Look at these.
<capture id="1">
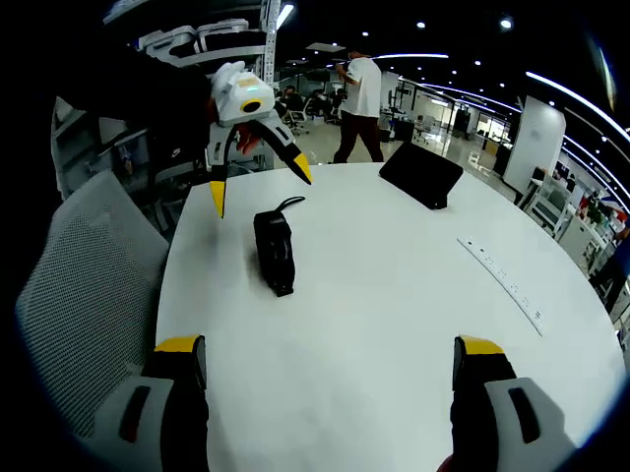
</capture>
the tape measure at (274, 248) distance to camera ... 25cm
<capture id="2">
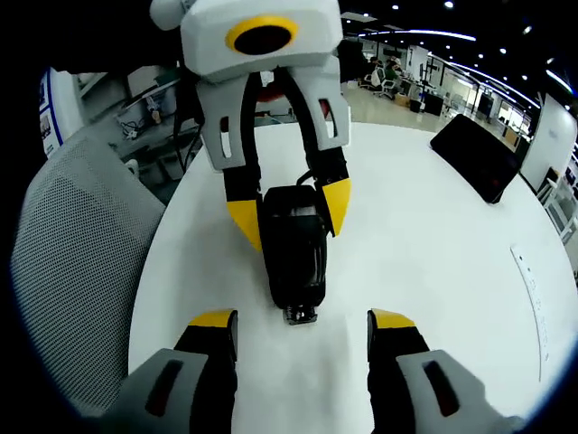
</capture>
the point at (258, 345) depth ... 14cm
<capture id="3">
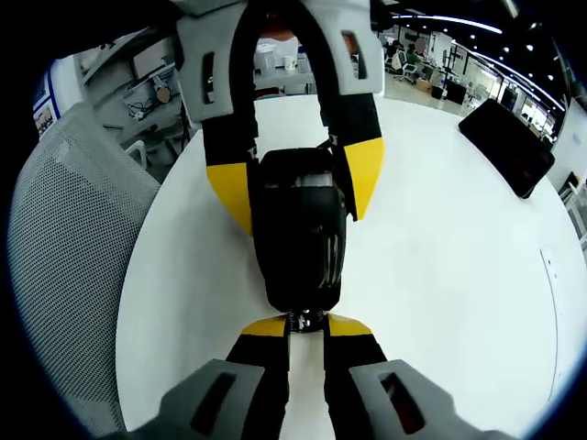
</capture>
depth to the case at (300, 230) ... 8cm
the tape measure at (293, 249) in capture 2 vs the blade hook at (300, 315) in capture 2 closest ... the tape measure
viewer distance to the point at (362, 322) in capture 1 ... 25cm
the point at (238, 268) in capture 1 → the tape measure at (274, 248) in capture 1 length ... 10cm
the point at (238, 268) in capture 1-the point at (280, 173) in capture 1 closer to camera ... the point at (238, 268) in capture 1
